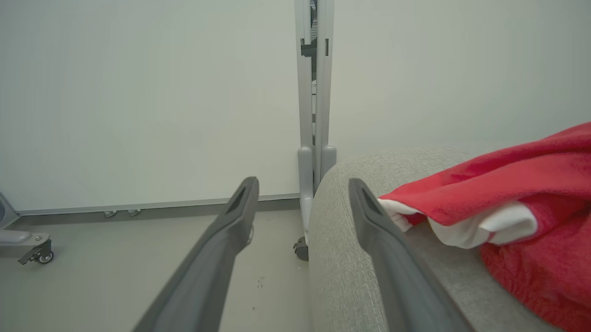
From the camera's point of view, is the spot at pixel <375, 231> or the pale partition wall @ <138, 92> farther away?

the pale partition wall @ <138, 92>

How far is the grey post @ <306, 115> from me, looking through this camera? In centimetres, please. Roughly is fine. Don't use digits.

fifty-nine centimetres

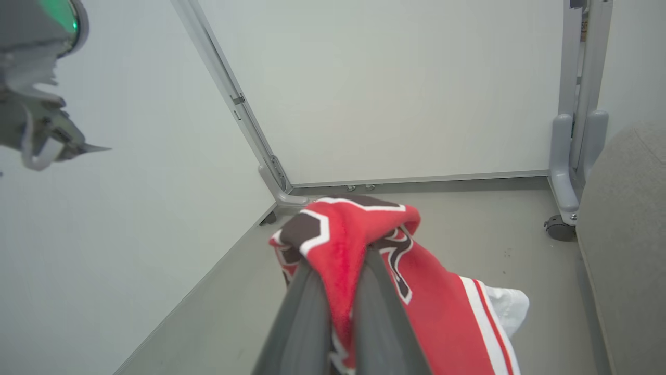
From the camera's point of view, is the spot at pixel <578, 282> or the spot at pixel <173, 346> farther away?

the spot at pixel <173, 346>

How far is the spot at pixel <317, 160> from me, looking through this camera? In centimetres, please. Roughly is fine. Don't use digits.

one hundred two centimetres

